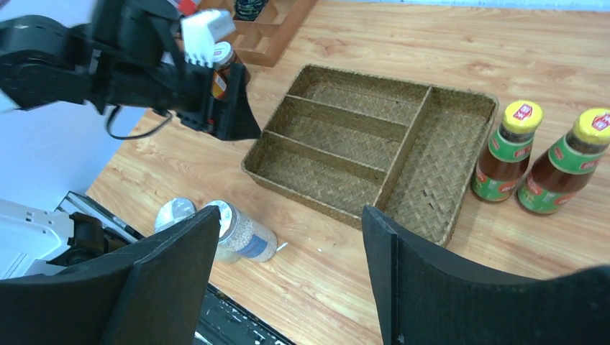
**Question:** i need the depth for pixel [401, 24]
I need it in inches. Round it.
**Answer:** About 26 in from the camera.

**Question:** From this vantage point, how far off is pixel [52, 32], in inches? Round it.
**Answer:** About 11 in.

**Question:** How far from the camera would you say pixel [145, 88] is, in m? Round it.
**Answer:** Approximately 0.34 m.

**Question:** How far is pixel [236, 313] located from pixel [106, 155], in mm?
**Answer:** I'd say 601 mm.

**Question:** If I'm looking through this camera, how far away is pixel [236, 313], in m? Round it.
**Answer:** The depth is 0.50 m.

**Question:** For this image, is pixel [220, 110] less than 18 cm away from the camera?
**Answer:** No

